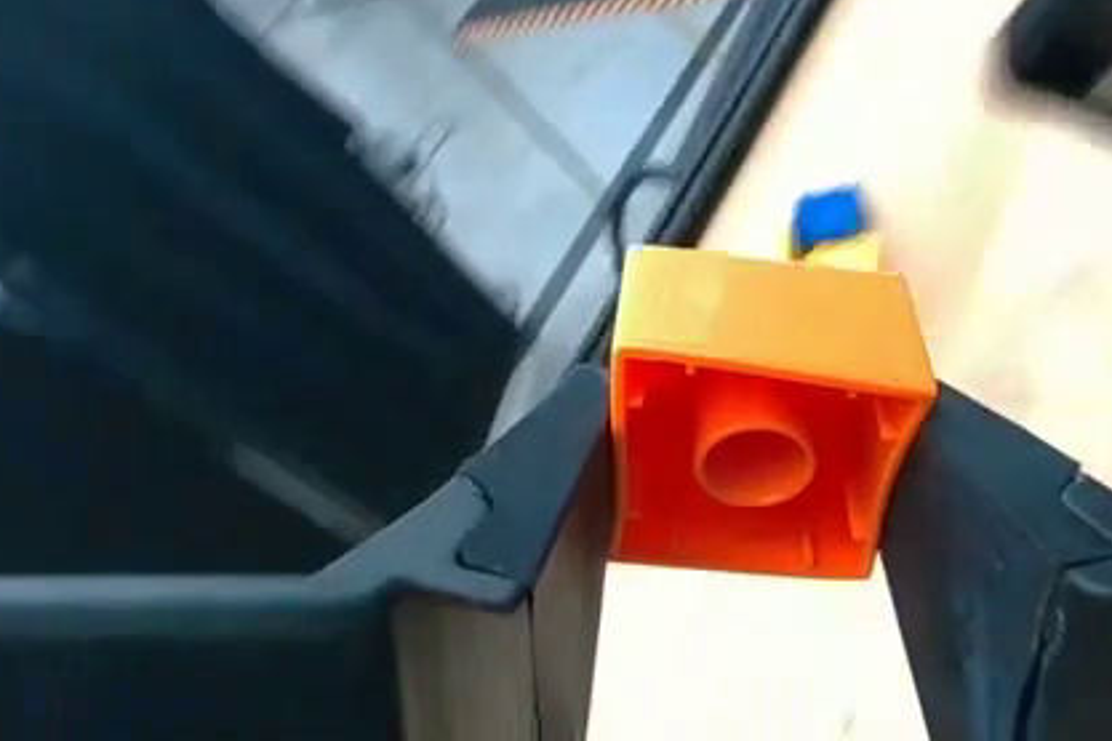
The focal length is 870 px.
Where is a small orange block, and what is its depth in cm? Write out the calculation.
Position in the image: (777, 385)
Opposite edges: (758, 572), (782, 261)
Span in pixels = √((782 - 758)² + (572 - 261)²) = 312 px
Real span ≈ 3.6 cm
Depth = focal length × real span / span in pixels = 870 × 3.6 / 312 = 10.0 cm
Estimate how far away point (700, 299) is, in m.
0.094
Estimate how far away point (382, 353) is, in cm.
154.2
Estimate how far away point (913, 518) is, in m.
0.082
